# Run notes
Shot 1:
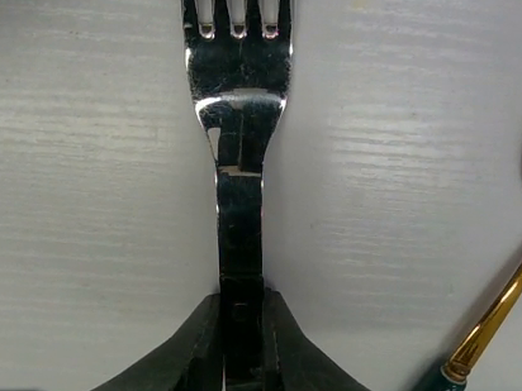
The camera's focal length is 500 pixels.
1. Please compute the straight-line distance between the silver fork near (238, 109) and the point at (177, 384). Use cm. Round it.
6
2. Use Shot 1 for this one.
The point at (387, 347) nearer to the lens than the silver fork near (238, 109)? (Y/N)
N
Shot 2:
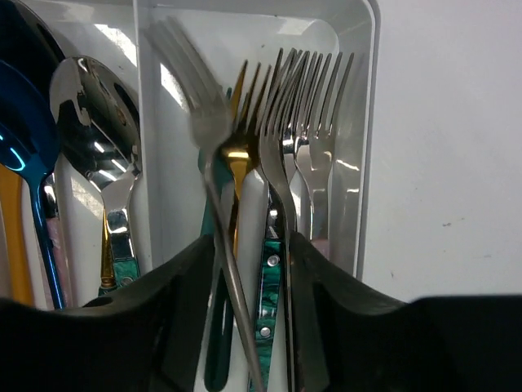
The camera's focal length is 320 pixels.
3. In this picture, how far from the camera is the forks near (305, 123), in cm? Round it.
17
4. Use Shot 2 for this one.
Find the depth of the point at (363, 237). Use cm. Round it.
21
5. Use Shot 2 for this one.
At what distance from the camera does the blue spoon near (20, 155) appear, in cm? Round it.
14
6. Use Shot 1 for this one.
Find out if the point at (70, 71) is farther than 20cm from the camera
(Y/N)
N
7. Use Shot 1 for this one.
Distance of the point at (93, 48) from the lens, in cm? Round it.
11
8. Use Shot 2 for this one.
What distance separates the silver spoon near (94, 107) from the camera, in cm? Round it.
14
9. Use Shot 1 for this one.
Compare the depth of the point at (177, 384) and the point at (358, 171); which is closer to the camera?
point at (177, 384)
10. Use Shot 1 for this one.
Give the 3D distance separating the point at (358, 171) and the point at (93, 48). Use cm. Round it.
7
